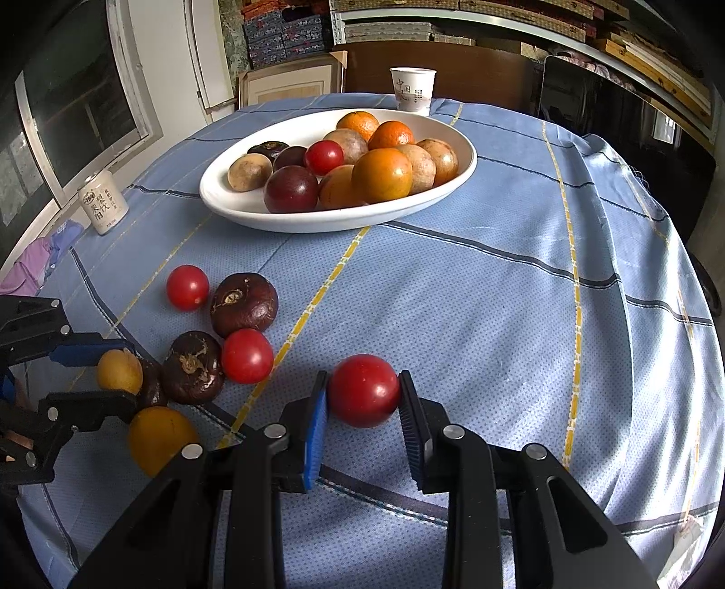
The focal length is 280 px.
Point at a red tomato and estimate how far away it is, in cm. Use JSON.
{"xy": [363, 389], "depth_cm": 10.2}
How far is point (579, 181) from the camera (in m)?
0.235
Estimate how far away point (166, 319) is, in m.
0.165
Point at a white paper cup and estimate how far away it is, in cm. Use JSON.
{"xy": [411, 82], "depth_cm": 31.8}
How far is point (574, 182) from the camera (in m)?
0.238
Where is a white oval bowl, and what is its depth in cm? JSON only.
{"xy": [318, 123], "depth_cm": 29.7}
